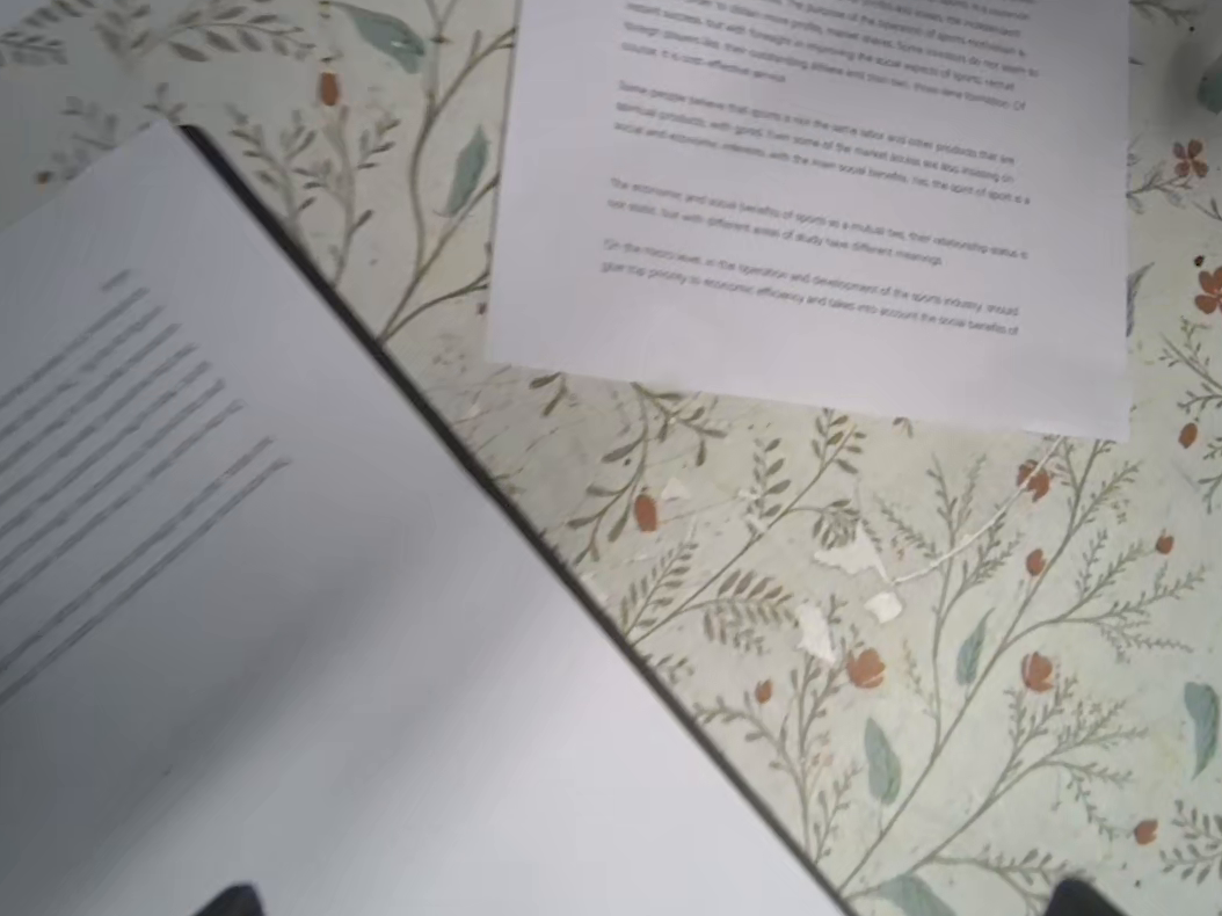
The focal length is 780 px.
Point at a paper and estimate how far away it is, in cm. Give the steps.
Pixel: (808, 208)
Edges: (515, 74), (1125, 114)
Apparent size = √((1125 − 515)² + (114 − 74)²) = 611 px
Real size ≈ 21.2 cm
Depth = focal length × real size / apparent size = 780 × 21.2 / 611 = 27.1 cm
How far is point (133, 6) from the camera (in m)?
0.228
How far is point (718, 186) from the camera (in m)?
0.250
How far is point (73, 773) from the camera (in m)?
0.197
